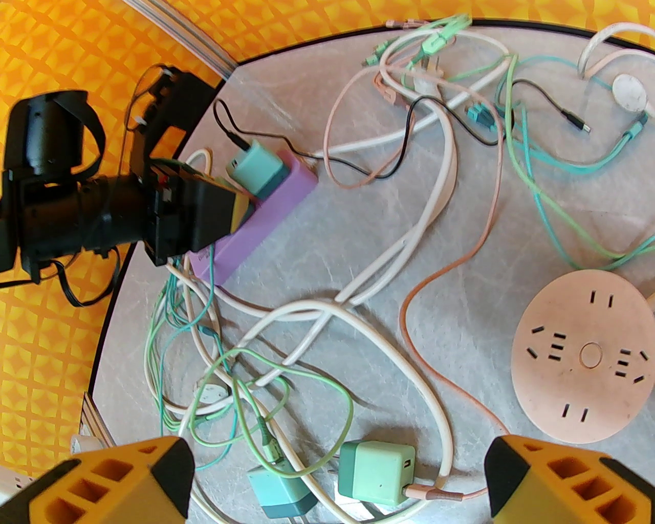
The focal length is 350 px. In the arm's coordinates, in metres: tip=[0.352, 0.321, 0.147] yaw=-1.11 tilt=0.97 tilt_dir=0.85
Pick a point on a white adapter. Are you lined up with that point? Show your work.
White adapter: at (583, 350)
Spot straight below the gripper: (437, 428)
Offset right in the picture ~ 0.096 m
Offset up in the picture ~ 0.032 m
Picture right, in the arm's axes = (cos(yaw), sin(yaw)) = (cos(-1.11), sin(-1.11)) = (0.445, -0.896)
Picture up, in the arm's axes = (-sin(yaw), cos(yaw)) = (0.896, 0.445)
Move = offset right * picture right + offset up * picture up = 0.096 * (0.445, -0.896) + 0.032 * (0.896, 0.445) = (0.071, -0.072) m
New position = tip + move = (0.352, 0.321) + (0.071, -0.072) = (0.423, 0.249) m
Length of the move = sqrt(0.071**2 + (-0.072)**2) = 0.101 m
Lined up (within 0.02 m)? 0.101 >= 0.02, so no
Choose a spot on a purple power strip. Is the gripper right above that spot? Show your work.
Purple power strip: at (233, 249)
Spot straight below the gripper: (437, 428)
Offset right in the picture ~ -0.183 m
Offset up in the picture ~ 0.170 m
Picture right, in the arm's axes = (cos(yaw), sin(yaw)) = (cos(-1.11), sin(-1.11)) = (0.445, -0.896)
Picture up, in the arm's axes = (-sin(yaw), cos(yaw)) = (0.896, 0.445)
Move = offset right * picture right + offset up * picture up = -0.183 * (0.445, -0.896) + 0.170 * (0.896, 0.445) = (0.071, 0.240) m
New position = tip + move = (0.352, 0.321) + (0.071, 0.240) = (0.423, 0.561) m
Length of the move = sqrt(0.071**2 + 0.240**2) = 0.250 m
Lined up (within 0.02 m)? 0.250 >= 0.02, so no
